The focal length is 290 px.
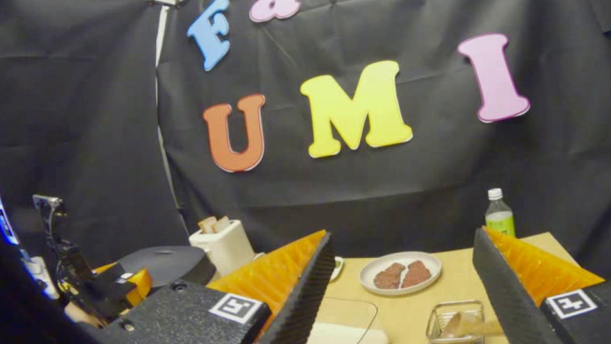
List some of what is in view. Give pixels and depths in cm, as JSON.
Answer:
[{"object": "chopstick holder", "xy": [456, 334], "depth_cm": 27.4}, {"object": "toaster", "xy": [223, 240], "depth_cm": 79.8}, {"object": "plate", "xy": [401, 274], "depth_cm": 62.6}, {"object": "bottle", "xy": [499, 213], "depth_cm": 48.8}]

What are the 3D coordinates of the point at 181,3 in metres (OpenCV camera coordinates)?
(-0.763, -0.919, 1.176)

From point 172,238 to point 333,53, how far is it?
1.10 m

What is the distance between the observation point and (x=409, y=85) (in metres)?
0.80

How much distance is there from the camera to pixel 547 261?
0.08 metres

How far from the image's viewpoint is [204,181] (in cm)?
115.4

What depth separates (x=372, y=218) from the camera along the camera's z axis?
893 millimetres

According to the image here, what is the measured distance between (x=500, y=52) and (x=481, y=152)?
355 millimetres

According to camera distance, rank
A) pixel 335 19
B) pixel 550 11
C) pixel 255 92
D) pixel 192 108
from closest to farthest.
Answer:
1. pixel 550 11
2. pixel 335 19
3. pixel 255 92
4. pixel 192 108

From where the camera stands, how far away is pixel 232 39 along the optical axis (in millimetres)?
1056

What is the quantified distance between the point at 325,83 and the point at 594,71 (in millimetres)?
897

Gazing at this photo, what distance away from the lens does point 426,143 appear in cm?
78.4

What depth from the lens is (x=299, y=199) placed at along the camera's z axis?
39.06 inches

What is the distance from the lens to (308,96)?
37.27 inches

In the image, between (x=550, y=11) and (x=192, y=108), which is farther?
(x=192, y=108)

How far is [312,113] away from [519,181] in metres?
0.71

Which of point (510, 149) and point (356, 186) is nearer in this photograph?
point (510, 149)

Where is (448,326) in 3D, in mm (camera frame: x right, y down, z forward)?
(164, 254, 305)
